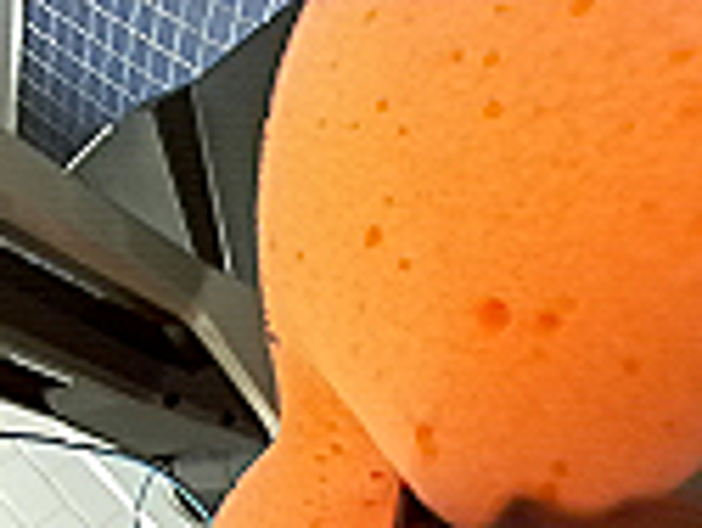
What's the depth of pixel [227, 126] in this frame (cm)? Answer in a sentence.
Answer: Pixel [227, 126] is at a depth of 45.5 centimetres.
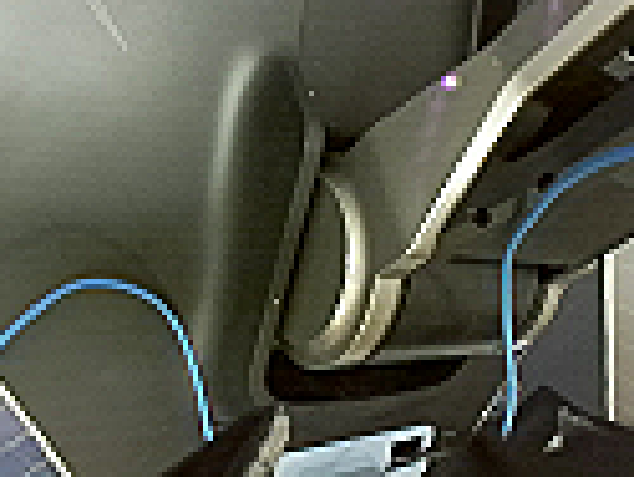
What's the depth of pixel [286, 225] in this frame (cm)? Answer in a sentence.
Answer: Pixel [286, 225] is at a depth of 25.6 centimetres.
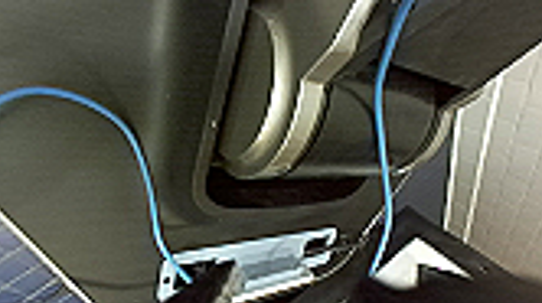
What's the depth of pixel [220, 83] in this frame (cm)? Answer in a sentence.
Answer: Pixel [220, 83] is at a depth of 19.1 centimetres.
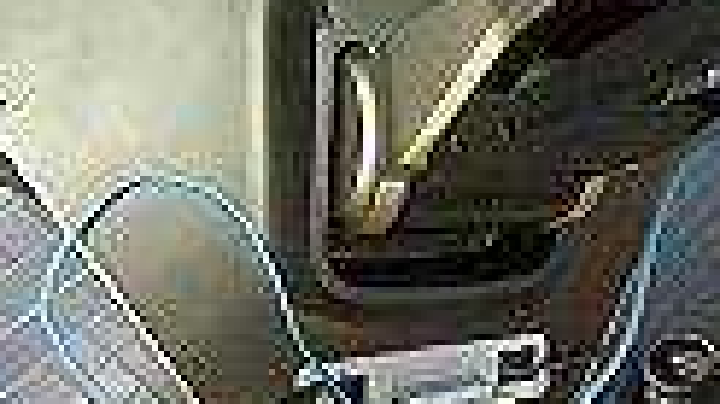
What's the depth of pixel [278, 14] in this frame (cm)? Answer in a sentence.
Answer: Pixel [278, 14] is at a depth of 35.3 centimetres.
